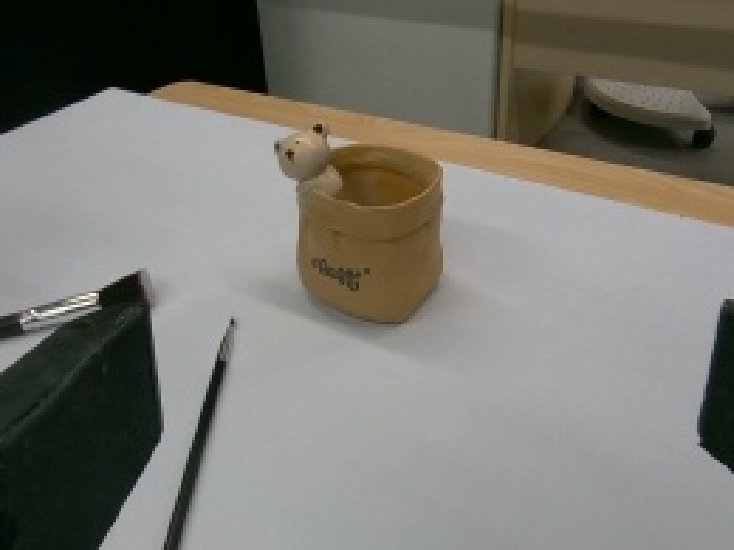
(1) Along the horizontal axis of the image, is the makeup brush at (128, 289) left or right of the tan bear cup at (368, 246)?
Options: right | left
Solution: left
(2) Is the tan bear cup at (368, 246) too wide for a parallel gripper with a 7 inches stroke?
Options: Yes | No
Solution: No
